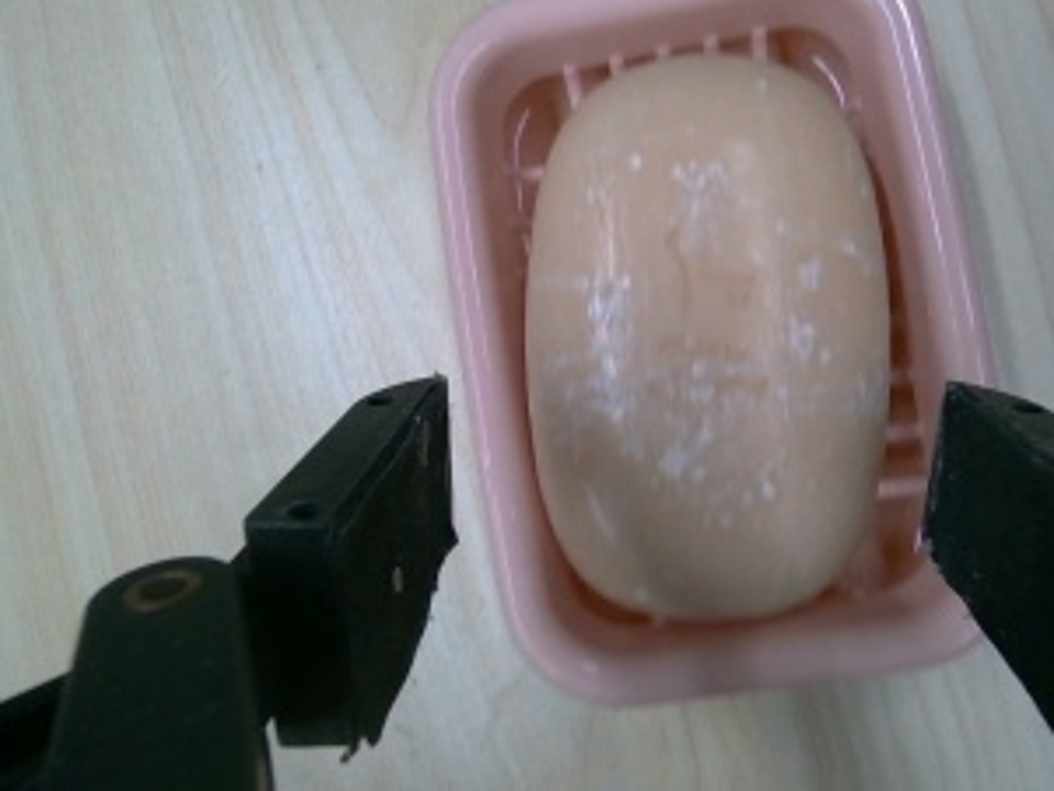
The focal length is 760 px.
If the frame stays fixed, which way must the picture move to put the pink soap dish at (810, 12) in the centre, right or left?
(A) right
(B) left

(B)

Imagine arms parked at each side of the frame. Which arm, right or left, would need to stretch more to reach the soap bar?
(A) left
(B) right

(A)

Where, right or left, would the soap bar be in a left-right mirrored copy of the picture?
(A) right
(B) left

(B)

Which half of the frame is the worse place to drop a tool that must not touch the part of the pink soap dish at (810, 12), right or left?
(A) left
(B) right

(B)

